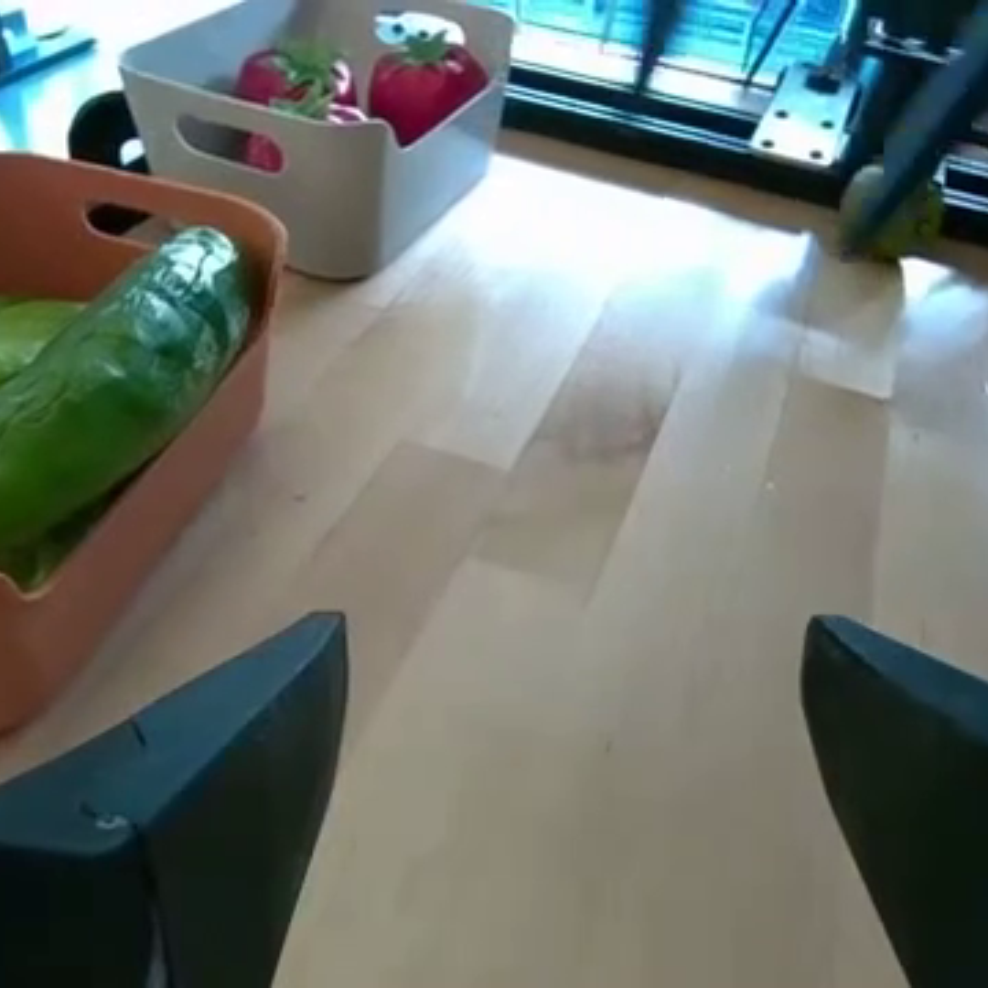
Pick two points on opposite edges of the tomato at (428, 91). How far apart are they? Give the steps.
True size: about 4.6 cm
Edge pixels: (398, 54), (448, 116)
Size in the image = sqrt((448 - 398)^2 + (116 - 54)^2) = 80 px
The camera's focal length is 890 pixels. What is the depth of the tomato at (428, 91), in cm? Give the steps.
Distance from the camera = focal length * true size / size in the image = 890 * 4.6 / 80 = 51.2 cm
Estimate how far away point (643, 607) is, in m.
0.306
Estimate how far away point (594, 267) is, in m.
0.468
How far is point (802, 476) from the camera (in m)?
0.362
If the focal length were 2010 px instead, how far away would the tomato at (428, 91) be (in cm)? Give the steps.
Distance from the camera = focal length * true size / size in the image = 2010 * 4.6 / 80 = 115.6 cm
